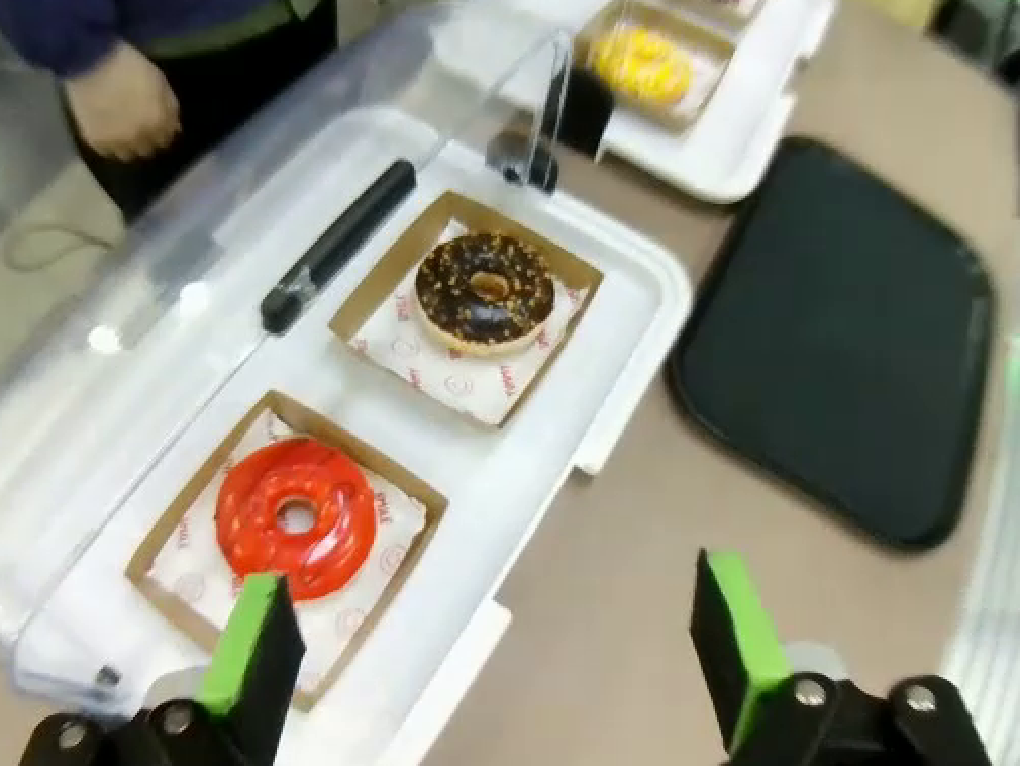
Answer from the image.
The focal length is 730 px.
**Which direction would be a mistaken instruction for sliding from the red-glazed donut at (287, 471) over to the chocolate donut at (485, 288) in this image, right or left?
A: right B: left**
B

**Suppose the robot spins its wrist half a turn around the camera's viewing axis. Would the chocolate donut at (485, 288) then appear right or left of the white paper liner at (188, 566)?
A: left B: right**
A

